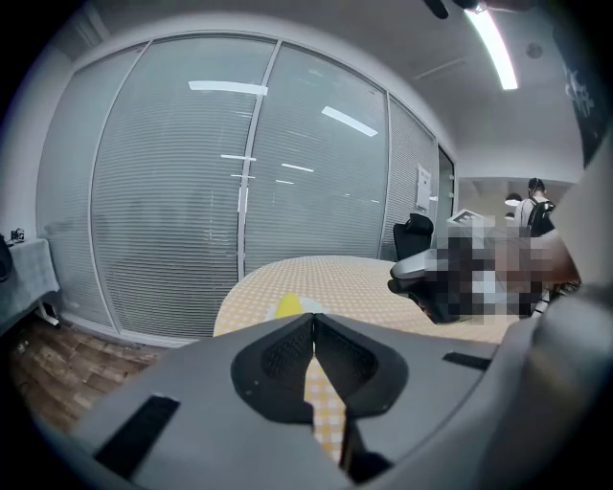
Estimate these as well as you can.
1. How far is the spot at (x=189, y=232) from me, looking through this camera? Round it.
Somewhere near 65 centimetres.
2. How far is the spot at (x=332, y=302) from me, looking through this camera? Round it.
Somewhere near 35 centimetres.
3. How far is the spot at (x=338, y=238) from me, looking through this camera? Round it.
Somewhere near 99 centimetres.
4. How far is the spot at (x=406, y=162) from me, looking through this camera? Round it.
Somewhere near 112 centimetres.
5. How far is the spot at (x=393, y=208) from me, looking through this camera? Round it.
Somewhere near 114 centimetres.
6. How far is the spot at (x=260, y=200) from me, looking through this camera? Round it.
Somewhere near 76 centimetres.
